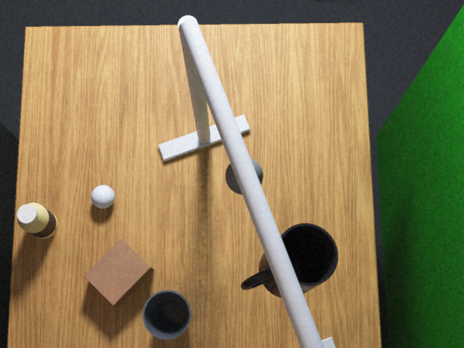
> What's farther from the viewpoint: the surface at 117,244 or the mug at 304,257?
The surface at 117,244
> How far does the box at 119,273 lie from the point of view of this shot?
Approximately 3.9 ft
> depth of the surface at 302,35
Approximately 4.4 ft
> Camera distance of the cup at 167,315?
Approximately 4.0 ft
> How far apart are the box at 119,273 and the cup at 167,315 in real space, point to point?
Approximately 0.4 ft
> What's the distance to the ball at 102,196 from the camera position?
Approximately 4.0 ft
